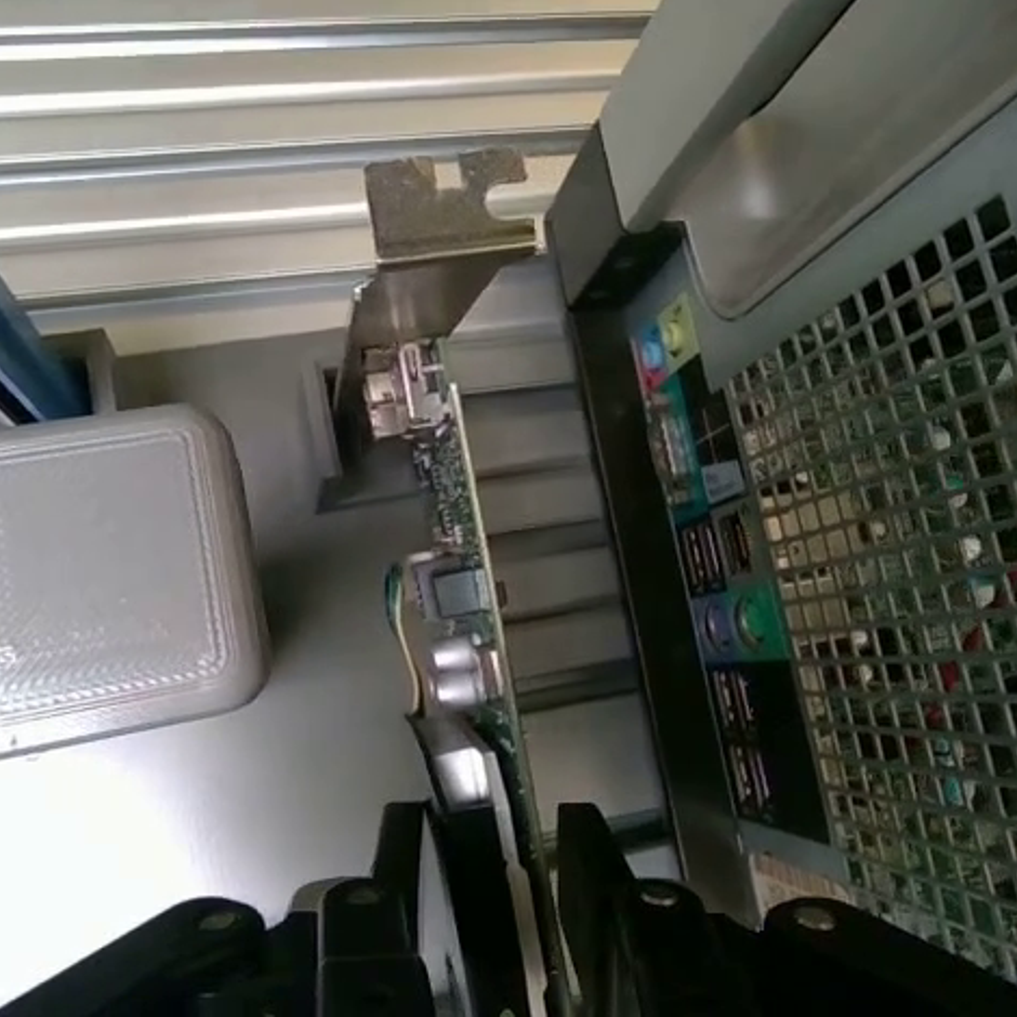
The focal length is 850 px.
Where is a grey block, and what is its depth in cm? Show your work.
Pixel: (96, 574)
Edge pixels: (59, 424), (104, 736)
Size in the image = √((104 - 59)² + (736 - 424)²) = 315 px
True size ≈ 2.8 cm
Distance from the camera = focal length × true size / size in the image = 850 × 2.8 / 315 = 7.6 cm
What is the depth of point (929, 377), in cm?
12.9
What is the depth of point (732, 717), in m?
0.200
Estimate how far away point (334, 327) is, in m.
0.233
